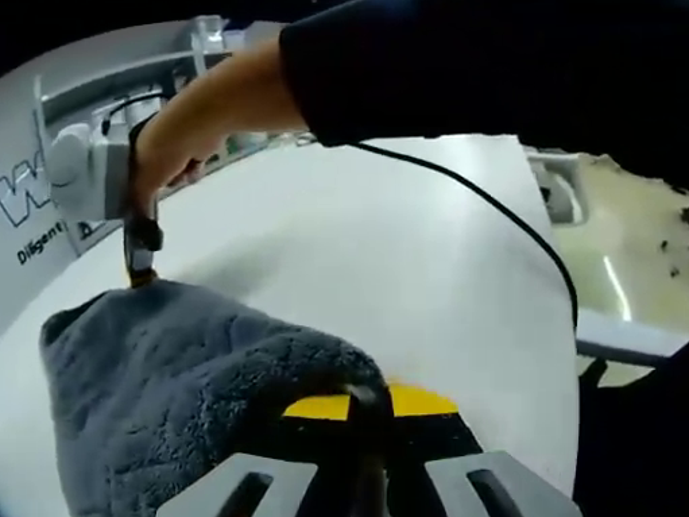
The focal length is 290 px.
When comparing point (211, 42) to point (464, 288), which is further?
point (211, 42)

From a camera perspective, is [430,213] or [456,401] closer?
[456,401]

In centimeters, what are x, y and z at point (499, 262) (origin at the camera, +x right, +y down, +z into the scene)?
(11.1, 0.3, 18.4)

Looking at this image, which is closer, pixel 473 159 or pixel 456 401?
pixel 456 401

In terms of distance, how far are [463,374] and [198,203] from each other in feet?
2.324

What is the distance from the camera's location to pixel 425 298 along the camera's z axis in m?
0.173

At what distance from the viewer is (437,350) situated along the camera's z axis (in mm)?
137

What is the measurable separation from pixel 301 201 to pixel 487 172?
10.76 inches

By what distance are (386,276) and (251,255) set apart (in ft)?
0.515

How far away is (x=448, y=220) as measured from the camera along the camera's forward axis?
255 millimetres

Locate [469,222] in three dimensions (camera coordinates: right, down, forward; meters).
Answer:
(0.115, -0.034, 0.245)

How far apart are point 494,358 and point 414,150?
0.523 meters

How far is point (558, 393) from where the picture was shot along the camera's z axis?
91 millimetres

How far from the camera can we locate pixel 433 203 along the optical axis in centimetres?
29.8

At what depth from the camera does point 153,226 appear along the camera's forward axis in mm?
195

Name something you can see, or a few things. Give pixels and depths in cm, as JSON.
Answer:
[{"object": "white table", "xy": [375, 249], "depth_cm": 24.2}]

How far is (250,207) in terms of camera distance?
0.462 metres

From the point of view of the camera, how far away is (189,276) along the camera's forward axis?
292 mm
